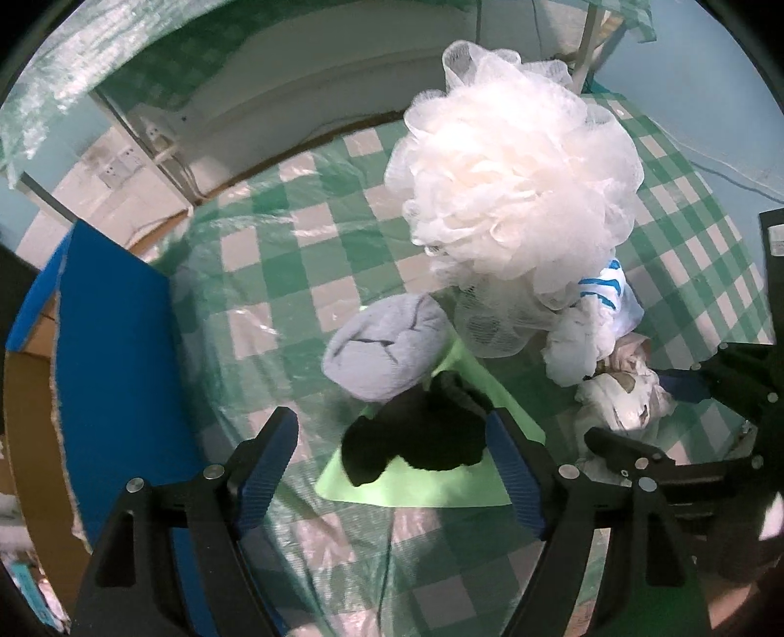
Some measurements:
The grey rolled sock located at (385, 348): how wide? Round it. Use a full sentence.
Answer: The true width of the grey rolled sock located at (385, 348) is 6 cm.
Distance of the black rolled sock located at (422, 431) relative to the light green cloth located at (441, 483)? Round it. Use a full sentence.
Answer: The segment joining the light green cloth and the black rolled sock located at (422, 431) has a length of 5 cm.
